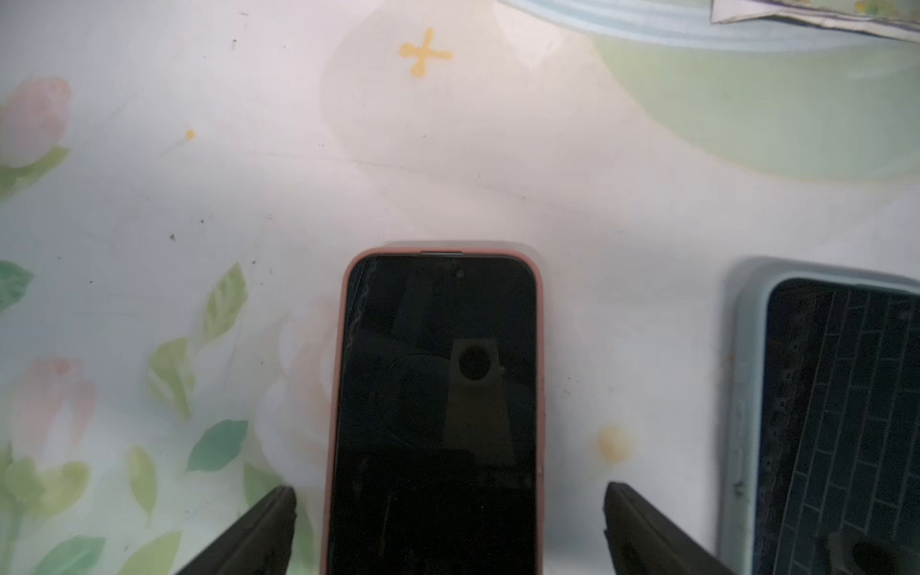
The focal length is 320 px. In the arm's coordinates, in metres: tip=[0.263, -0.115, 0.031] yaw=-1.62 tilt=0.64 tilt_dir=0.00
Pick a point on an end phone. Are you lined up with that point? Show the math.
End phone: pixel (438, 398)
Going straight down, the gripper lands at: (451, 471)
Gap right in the picture: about -0.004 m
Gap up in the picture: about 0.023 m
Picture right, in the arm's axes = (cos(yaw), sin(yaw)) = (cos(-1.62), sin(-1.62)) = (-0.049, -0.999)
Picture up, in the arm's axes = (-sin(yaw), cos(yaw)) = (0.999, -0.049)
Move = gap right * picture right + gap up * picture up = -0.004 * (-0.049, -0.999) + 0.023 * (0.999, -0.049) = (0.023, 0.003) m
Target = tip + move = (0.263, -0.115) + (0.023, 0.003) = (0.286, -0.112) m
Length of the move = sqrt(0.023^2 + 0.003^2) = 0.023 m
Lined up (within 0.02 m)? 0.023 >= 0.02, so no
